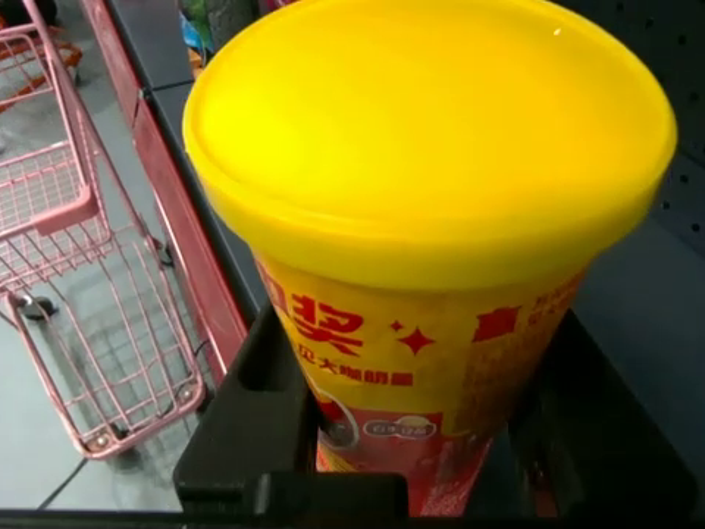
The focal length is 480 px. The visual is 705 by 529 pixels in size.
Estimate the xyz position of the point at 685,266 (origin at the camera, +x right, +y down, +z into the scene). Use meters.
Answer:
(0.227, 0.002, 0.322)

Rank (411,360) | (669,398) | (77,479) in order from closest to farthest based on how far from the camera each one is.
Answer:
(411,360)
(669,398)
(77,479)

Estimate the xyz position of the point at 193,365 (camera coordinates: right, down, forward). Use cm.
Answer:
(-38.6, 24.6, 119.1)

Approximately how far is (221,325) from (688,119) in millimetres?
333

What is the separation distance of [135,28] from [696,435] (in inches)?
23.20

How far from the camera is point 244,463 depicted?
7.3 centimetres

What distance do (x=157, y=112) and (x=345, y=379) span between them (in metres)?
0.416

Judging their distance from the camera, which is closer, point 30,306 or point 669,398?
point 669,398

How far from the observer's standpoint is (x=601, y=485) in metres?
0.065

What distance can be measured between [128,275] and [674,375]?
141.0 centimetres

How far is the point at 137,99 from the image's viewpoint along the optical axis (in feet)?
1.454

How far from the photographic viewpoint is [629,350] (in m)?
0.280

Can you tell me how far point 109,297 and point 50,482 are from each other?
1.577 feet

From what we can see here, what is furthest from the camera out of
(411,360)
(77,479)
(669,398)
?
(77,479)

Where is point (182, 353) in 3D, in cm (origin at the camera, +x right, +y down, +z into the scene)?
(-43.3, 22.9, 125.6)

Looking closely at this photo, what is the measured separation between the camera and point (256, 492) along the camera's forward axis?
67 mm

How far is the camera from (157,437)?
1153 mm

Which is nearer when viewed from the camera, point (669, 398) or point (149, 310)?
point (669, 398)

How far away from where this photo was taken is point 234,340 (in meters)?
0.293

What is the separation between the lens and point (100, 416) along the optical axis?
3.745 ft

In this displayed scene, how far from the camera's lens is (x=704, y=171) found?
0.313 meters

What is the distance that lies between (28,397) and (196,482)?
143.0 centimetres

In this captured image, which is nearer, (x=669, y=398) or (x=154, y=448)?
(x=669, y=398)
